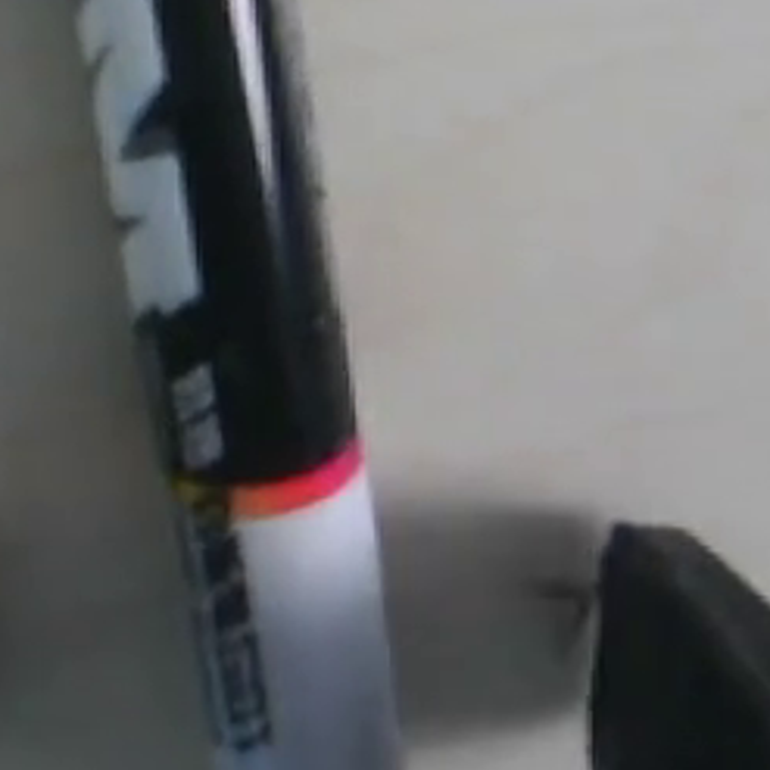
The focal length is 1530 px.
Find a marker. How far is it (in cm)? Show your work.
Location: (232, 266)
Endpoints: (129, 311), (328, 273)
Size in pixels = sqrt((328 - 129)^2 + (311 - 273)^2) = 203 px
Actual size ≈ 1.3 cm
Distance from the camera = focal length * actual size / size in pixels = 1530 * 1.3 / 203 = 9.8 cm
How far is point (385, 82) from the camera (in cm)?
10.9
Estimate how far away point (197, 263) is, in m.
0.097
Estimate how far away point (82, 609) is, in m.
0.122
